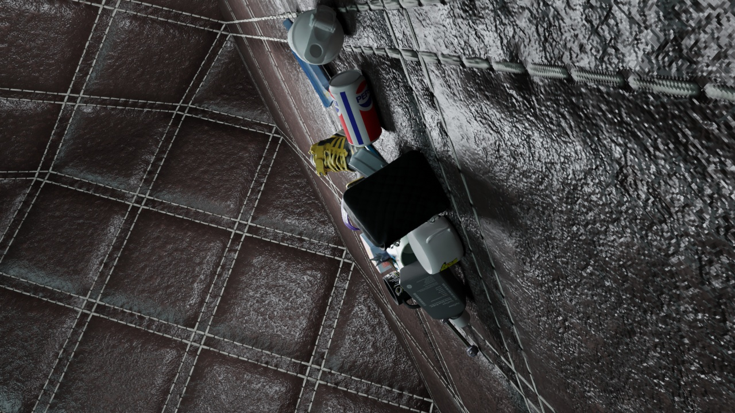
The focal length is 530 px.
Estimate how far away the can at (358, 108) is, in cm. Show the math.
Edges: (342, 71), (369, 145)
Physical size parallel to the image plane ~ 14.7 cm
Size in the image = sqrt((369 - 342)**2 + (145 - 71)**2) = 79 px
Distance = focal length * physical size / size in the image = 530 * 14.7 / 79 = 98.6 cm
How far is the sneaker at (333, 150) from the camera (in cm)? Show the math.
Edges: (309, 149), (357, 149)
Physical size parallel to the image plane ~ 12.0 cm
Size in the image = 357 - 309 = 48 px
Distance = focal length * physical size / size in the image = 530 * 12.0 / 48 = 132.5 cm
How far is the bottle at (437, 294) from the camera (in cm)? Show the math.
Edges: (411, 263), (461, 316)
Physical size parallel to the image plane ~ 14.2 cm
Size in the image = sqrt((461 - 411)**2 + (316 - 263)**2) = 73 px
Distance = focal length * physical size / size in the image = 530 * 14.2 / 73 = 103.1 cm
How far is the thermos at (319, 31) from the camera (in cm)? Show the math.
Edges: (318, 5), (318, 65)
Physical size parallel to the image plane ~ 11.2 cm
Size in the image = 65 - 5 = 60 px
Distance = focal length * physical size / size in the image = 530 * 11.2 / 60 = 98.9 cm
